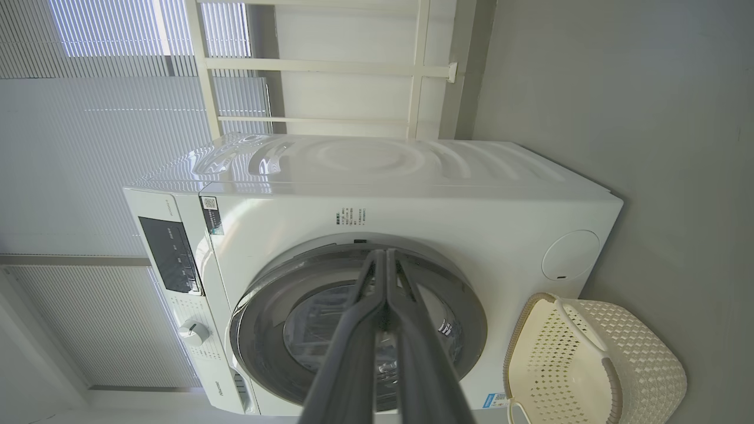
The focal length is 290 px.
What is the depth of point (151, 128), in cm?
107.2
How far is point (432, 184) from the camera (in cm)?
46.5
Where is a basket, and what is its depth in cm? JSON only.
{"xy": [574, 365], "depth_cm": 53.8}
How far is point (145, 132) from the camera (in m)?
1.078
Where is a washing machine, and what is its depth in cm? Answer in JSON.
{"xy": [268, 211], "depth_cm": 42.7}
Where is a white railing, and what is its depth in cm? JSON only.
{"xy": [417, 71], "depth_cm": 99.5}
